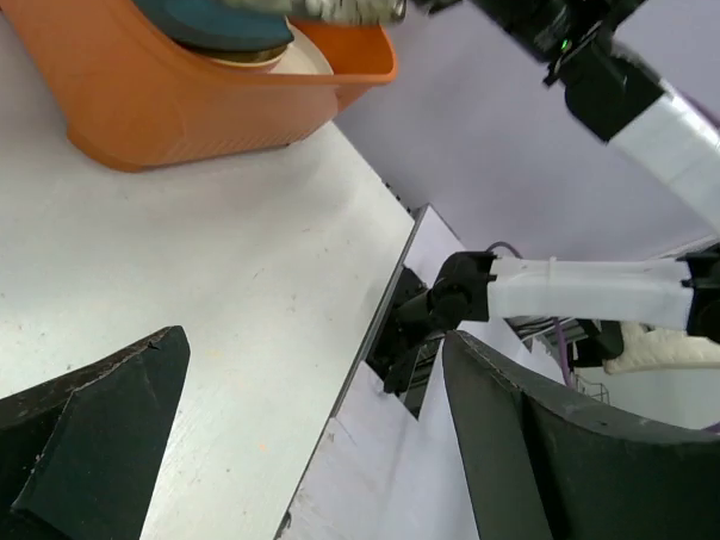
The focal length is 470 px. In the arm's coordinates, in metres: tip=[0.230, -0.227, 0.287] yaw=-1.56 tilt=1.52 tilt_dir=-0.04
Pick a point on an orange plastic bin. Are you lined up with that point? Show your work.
Orange plastic bin: at (143, 103)
Where the gripper would land if lowered straight down: (57, 482)
Error right in the image ~ -0.052 m (as if seen from straight overhead; perspective puts the point's pixel right of the landing spot)
Error up in the image ~ 0.252 m
Image right, in the arm's axes = (cos(yaw), sin(yaw)) = (cos(-1.56), sin(-1.56)) = (0.011, -1.000)
Image up, in the arm's axes = (-sin(yaw), cos(yaw)) = (1.000, 0.011)
Move = error right * image right + error up * image up = -0.052 * (0.011, -1.000) + 0.252 * (1.000, 0.011) = (0.251, 0.055) m
Target = tip + move = (0.230, -0.227) + (0.251, 0.055) = (0.481, -0.172) m
Length of the move = sqrt(0.251**2 + 0.055**2) = 0.257 m
Lined up (within 0.02 m)? 0.257 >= 0.02, so no
